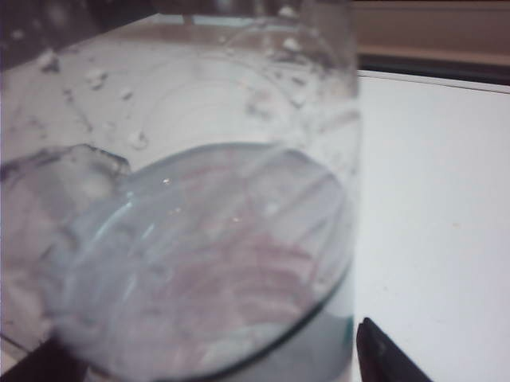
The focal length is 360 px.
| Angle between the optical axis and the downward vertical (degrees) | 52 |
